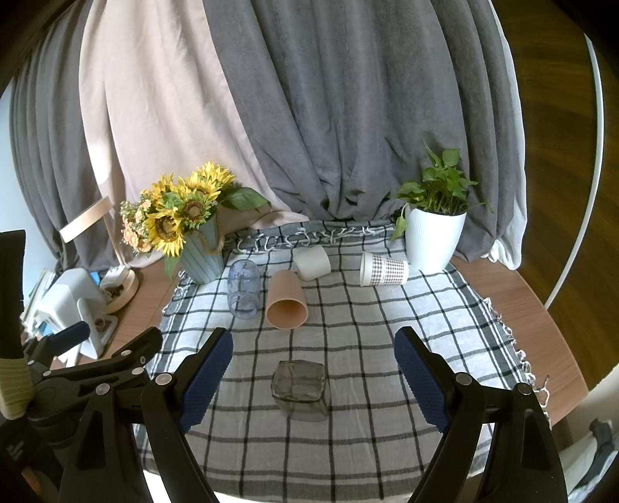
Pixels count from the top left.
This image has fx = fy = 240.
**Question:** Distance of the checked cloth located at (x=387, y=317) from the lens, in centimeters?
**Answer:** 41.9 cm

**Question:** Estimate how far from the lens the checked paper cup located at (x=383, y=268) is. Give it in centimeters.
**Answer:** 44.9 cm

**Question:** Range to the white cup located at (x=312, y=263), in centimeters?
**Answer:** 49.3 cm

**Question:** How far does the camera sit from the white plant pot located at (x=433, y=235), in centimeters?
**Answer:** 43.3 cm

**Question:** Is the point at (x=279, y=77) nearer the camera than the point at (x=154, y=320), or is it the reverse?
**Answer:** the point at (x=279, y=77)

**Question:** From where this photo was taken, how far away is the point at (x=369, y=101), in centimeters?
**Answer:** 39.2 cm

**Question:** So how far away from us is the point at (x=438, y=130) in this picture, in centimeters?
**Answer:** 40.8 cm

